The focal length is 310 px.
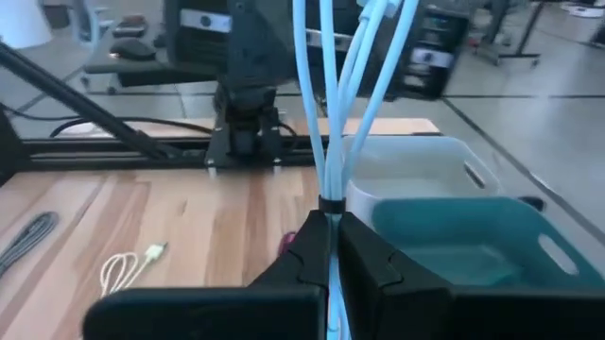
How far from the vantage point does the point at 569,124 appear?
8.883 ft

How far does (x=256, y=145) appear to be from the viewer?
1.690 ft

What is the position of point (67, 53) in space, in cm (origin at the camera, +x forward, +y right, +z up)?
(323.3, -249.2, 124.9)

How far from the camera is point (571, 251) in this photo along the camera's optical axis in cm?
31.1

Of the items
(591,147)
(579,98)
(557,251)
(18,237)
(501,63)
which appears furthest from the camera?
(501,63)

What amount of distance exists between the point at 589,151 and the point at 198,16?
3138mm

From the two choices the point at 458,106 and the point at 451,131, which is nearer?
the point at 451,131

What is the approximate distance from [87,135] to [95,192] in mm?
154

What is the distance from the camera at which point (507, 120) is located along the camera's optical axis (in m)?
2.713

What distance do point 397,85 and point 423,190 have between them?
0.326 m

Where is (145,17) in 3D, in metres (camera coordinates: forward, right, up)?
(0.994, -0.514, 0.500)

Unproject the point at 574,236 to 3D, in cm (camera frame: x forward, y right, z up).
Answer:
(164.1, 145.3, -35.0)

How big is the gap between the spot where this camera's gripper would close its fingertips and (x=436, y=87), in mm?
141

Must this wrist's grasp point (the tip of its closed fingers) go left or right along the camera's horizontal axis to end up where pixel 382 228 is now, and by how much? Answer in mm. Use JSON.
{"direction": "right", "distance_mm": 85}

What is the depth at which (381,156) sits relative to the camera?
19.03 inches

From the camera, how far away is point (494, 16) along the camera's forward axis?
13.330 feet

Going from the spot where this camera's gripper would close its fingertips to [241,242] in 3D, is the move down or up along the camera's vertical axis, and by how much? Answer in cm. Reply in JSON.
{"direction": "down", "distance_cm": 7.2}

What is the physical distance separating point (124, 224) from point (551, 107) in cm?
377.0

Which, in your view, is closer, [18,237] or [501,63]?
[18,237]

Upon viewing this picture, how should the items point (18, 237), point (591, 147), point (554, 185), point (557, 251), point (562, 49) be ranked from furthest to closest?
point (562, 49) > point (591, 147) > point (554, 185) > point (18, 237) > point (557, 251)

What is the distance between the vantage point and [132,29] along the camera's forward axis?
0.850 m

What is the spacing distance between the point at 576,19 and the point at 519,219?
21.322 ft

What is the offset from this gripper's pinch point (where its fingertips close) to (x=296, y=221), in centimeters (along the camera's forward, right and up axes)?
(31.9, -2.0, -5.1)

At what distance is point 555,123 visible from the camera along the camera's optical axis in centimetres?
271.5

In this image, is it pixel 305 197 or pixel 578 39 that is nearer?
pixel 305 197

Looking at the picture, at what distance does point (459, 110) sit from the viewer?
2837mm

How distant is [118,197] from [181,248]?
0.482ft
